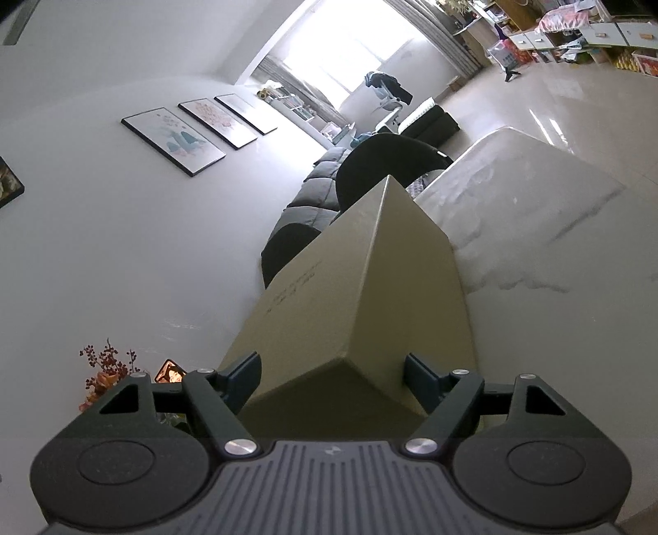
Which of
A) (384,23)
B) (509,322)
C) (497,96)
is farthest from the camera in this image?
(384,23)

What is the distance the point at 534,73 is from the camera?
6.183 ft

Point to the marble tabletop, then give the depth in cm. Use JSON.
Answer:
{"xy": [534, 214], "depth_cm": 27.6}

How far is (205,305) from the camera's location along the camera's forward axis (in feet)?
4.111

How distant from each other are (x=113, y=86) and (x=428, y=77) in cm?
411.6

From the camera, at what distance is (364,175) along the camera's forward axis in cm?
98.0

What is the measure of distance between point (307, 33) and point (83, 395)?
4943mm

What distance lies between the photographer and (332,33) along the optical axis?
11.349 ft

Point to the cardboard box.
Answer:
(370, 288)

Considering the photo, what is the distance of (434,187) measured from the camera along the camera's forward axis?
531 millimetres

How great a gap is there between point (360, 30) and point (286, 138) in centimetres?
244.8

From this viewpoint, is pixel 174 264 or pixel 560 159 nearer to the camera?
pixel 560 159

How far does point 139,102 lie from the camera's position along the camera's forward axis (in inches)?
64.63

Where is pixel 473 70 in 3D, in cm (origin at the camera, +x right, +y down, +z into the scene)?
(212.0, -317.4, 340.3)

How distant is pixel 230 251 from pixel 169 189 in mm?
500

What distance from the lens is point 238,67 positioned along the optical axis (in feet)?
9.441

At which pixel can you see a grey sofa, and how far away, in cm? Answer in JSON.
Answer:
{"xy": [316, 189], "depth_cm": 214.1}

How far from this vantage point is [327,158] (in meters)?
2.926

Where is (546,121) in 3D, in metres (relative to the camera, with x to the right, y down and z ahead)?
(1.426, -1.078, 1.453)

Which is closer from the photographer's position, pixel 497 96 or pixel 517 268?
pixel 517 268
